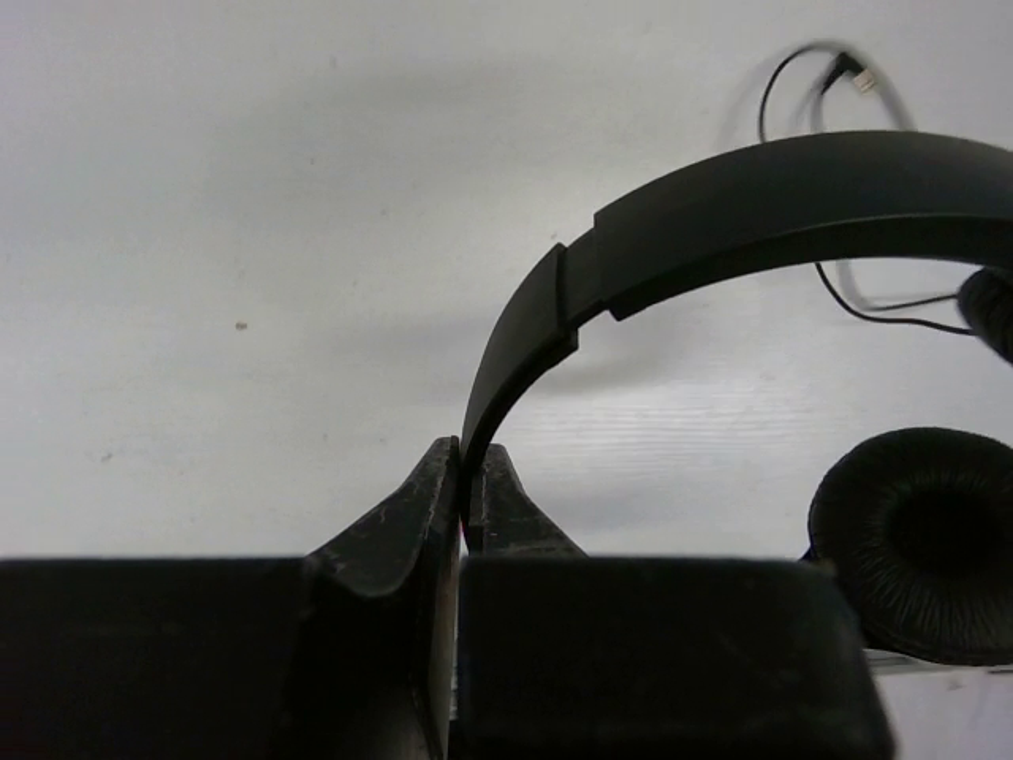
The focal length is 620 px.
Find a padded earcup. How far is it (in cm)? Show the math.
Position in the image: (912, 513)
Edges: (910, 429), (910, 654)
Apparent size = 654 - 429 = 225 px
Physical size: about 6.3 cm
Distance from the camera = focal length * physical size / apparent size = 620 * 6.3 / 225 = 17.4 cm
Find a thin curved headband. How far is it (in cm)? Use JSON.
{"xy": [811, 198], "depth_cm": 8.0}
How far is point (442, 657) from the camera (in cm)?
9.5
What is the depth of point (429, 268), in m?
0.35
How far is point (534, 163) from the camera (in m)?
0.34
